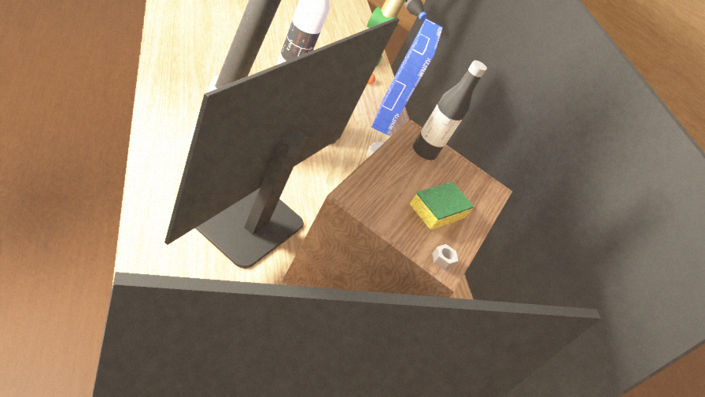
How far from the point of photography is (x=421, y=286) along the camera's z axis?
103.7cm

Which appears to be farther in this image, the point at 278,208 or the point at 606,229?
the point at 606,229

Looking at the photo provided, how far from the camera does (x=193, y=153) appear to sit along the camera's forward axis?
33.80 inches

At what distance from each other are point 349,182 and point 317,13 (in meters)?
0.706

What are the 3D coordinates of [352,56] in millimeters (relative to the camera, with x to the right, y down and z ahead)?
(-1, -273, 1108)

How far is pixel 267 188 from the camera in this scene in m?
1.169

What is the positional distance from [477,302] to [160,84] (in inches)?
39.18

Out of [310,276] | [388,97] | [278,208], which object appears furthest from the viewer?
[388,97]

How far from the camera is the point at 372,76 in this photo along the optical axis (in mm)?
1859

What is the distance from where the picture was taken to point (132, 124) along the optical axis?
53.50 inches

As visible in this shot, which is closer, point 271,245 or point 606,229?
point 271,245

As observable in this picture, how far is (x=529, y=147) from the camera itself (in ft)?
5.986

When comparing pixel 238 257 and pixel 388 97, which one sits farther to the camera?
pixel 388 97

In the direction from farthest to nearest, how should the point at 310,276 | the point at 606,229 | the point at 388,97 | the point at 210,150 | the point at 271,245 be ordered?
the point at 388,97 → the point at 606,229 → the point at 271,245 → the point at 310,276 → the point at 210,150

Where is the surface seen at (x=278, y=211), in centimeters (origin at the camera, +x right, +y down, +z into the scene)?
(-17.2, 3.0, 133.7)

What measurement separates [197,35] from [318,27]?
1.195 feet

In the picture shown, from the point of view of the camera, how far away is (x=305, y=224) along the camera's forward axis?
135.7 cm

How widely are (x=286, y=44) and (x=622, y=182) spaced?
100.2 cm

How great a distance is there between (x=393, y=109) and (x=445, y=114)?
0.517 meters

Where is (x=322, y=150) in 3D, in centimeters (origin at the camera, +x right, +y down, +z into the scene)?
(-8.0, -12.9, 156.5)

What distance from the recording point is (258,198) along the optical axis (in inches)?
47.18

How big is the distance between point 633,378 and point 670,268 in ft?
0.910

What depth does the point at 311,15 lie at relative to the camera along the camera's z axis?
63.24 inches
